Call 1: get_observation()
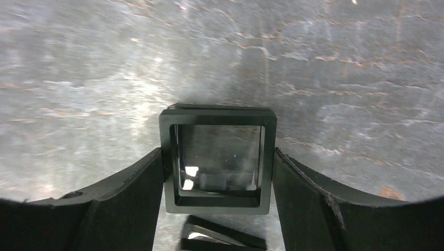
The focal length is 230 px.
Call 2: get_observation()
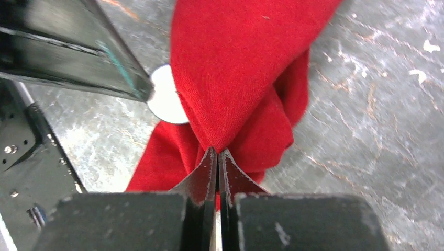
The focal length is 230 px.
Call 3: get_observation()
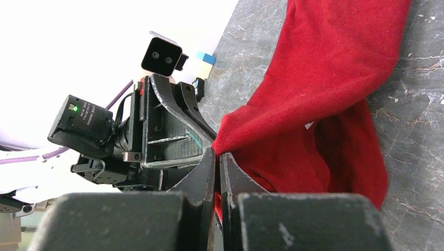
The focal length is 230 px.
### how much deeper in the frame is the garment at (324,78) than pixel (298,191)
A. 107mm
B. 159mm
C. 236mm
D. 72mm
D

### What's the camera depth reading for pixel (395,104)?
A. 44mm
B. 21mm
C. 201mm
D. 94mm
C

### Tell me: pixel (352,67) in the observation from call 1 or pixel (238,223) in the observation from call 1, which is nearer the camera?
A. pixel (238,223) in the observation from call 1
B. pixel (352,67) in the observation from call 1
B

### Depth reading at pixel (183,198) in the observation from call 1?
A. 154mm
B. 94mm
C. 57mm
A

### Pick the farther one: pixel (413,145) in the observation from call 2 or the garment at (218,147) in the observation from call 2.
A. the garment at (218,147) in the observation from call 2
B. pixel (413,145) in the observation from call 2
B

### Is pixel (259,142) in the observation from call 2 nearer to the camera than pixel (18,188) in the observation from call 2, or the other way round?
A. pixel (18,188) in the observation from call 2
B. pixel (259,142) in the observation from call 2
B

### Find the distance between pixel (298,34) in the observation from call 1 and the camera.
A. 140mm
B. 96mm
A

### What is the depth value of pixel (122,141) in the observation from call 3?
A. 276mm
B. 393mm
A

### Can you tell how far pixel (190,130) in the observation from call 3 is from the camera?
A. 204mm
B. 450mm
A

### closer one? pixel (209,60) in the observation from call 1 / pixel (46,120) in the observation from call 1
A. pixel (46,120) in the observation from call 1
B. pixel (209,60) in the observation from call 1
B

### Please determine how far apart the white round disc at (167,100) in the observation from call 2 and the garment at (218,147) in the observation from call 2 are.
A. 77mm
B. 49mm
B

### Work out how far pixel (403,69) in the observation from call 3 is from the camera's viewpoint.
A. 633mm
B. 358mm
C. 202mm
C

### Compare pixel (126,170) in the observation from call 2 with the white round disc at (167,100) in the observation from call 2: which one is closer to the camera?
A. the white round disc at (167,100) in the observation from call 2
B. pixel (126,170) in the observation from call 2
A

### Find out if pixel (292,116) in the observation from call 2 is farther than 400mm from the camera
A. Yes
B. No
B

